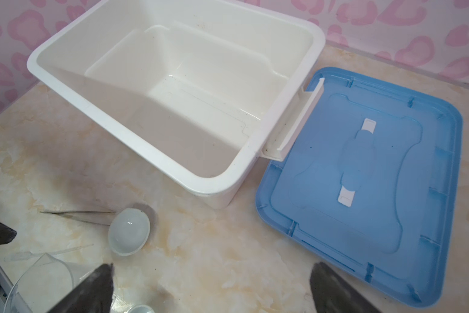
the small round dish near (128, 231) separation from fingertips	10.9 inches
measured fingertip distance to the blue lid near (359, 192)	12.6 inches
